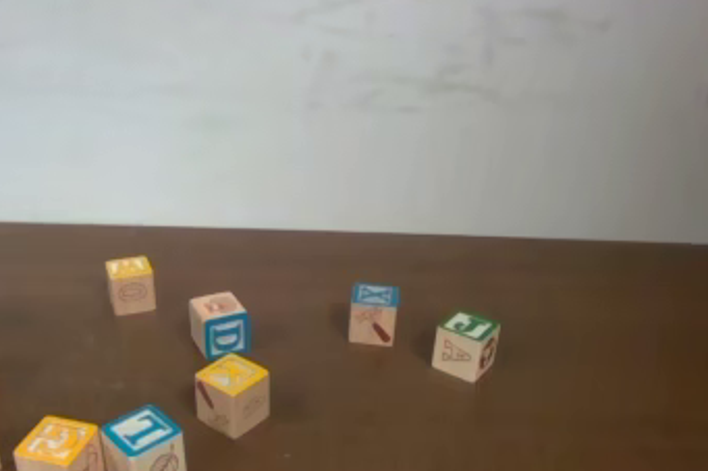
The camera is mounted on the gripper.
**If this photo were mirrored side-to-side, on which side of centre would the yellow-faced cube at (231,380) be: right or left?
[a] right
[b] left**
a

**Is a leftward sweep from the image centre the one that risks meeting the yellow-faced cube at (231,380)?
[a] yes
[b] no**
a

